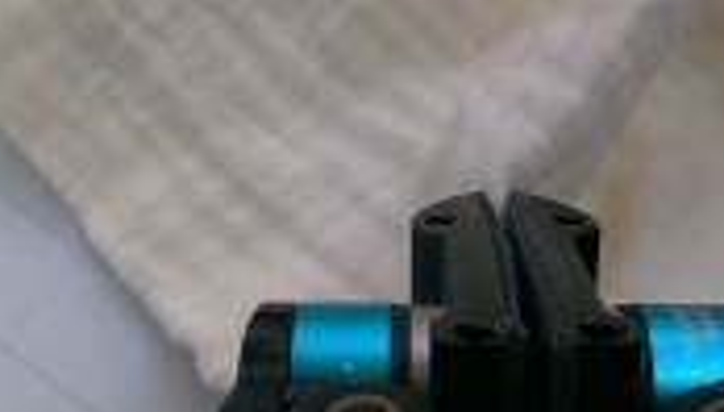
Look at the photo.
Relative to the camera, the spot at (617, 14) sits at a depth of 5.7 in.
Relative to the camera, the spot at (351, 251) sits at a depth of 5.5 in.
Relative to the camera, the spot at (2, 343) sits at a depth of 5.6 in.
